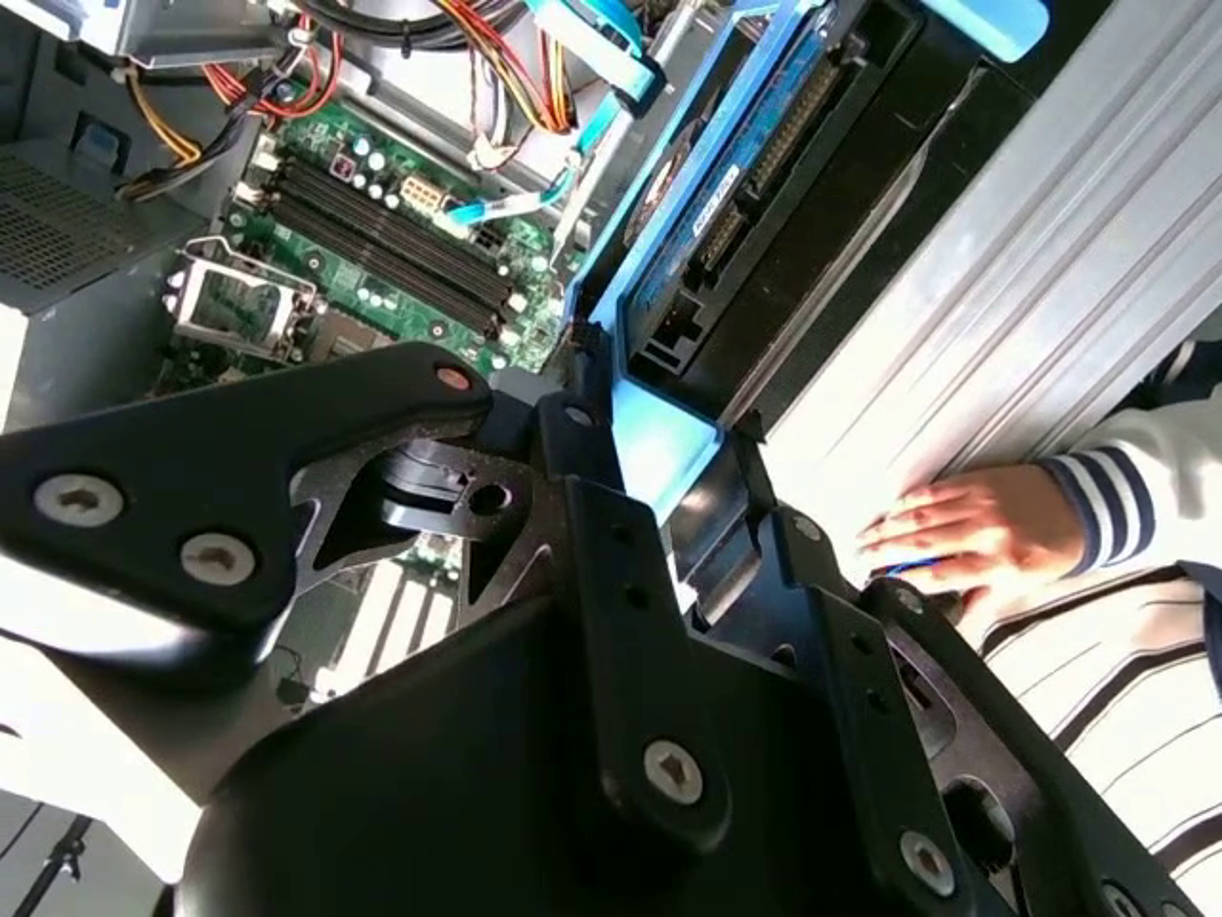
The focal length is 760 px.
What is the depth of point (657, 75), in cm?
20.1
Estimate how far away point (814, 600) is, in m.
0.099
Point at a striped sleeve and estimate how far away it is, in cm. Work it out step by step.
Position in the image: (1138, 482)
Edges: (1130, 411), (1140, 560)
Apparent span = √((1140 − 1130)² + (560 − 411)²) = 149 px
Physical span ≈ 9.6 cm
Depth = focal length × physical span / apparent span = 760 × 9.6 / 149 = 49.0 cm
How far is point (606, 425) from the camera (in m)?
0.119
